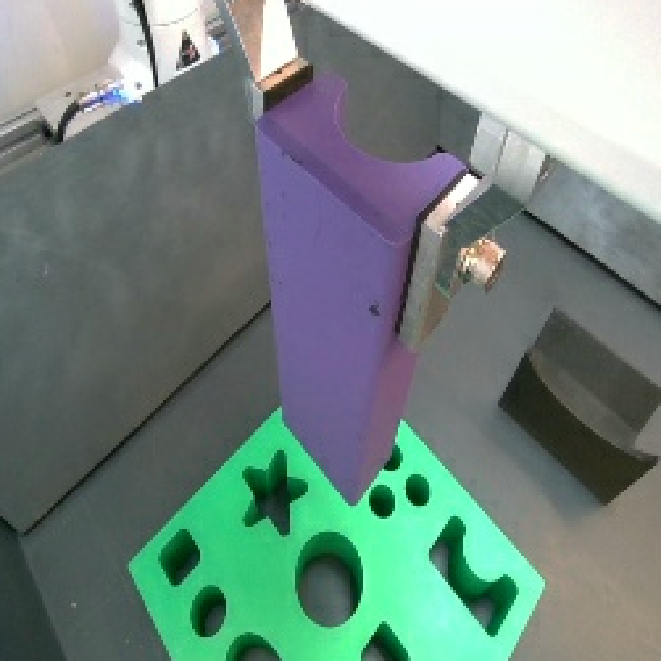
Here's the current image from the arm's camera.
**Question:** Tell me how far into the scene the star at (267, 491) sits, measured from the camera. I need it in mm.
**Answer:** 360

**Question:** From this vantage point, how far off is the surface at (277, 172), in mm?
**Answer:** 134

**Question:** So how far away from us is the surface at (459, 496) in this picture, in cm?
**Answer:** 33.4

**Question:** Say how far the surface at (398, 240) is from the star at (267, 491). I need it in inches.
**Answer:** 11.4

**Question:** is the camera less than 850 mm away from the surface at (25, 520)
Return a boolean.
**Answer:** True

